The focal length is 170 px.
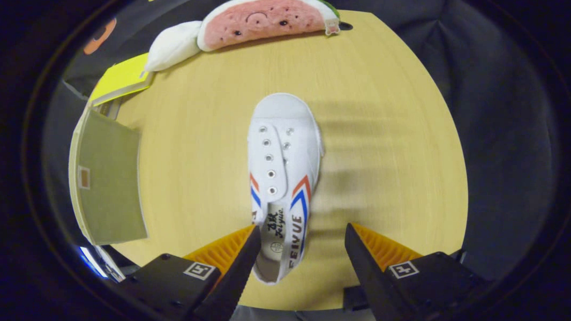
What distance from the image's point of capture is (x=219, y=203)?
8.56 inches

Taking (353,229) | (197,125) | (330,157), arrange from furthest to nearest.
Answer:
1. (197,125)
2. (330,157)
3. (353,229)

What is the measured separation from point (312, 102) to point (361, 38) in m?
0.241

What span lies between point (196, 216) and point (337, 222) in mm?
197

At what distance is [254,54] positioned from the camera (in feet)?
0.941

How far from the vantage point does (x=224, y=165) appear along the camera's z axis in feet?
0.755

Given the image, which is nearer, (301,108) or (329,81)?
(301,108)

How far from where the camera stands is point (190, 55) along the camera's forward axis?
290mm

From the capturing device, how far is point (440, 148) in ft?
0.581

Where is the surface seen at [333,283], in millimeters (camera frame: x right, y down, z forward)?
(55, 180, 158)

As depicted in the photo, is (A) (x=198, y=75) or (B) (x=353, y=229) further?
(A) (x=198, y=75)

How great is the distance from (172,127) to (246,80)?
0.564ft

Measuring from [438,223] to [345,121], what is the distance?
0.710ft

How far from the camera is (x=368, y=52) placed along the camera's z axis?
239mm

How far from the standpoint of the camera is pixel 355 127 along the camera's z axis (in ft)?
0.685

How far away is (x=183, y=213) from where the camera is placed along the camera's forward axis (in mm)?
225

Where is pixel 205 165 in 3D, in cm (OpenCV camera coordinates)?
(-11.8, 0.9, 23.6)
